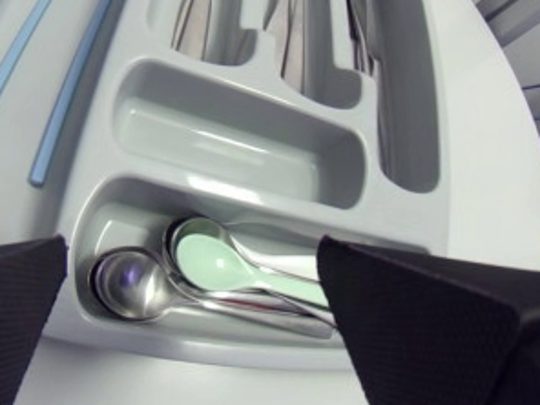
What's the depth of the spoons @ (232, 281) in this frame (metres)?
Answer:
Around 0.188 m.
Tell me the distance between the camera and the point at (416, 181). Give it in metres.
Answer:
Somewhere near 0.249 m.
camera distance: the point at (436, 39) less than the point at (249, 121)? Yes or no?
Answer:
No.
What is the depth value of the point at (391, 234) (metres)?
Answer:
I'd say 0.210 m.
What's the range from the camera to the point at (83, 223) (metres)?
Answer:
Maybe 0.143 m.
Checking: how far is the point at (121, 276) from my camera right now (metres)?
Answer:
It's about 0.154 m away.
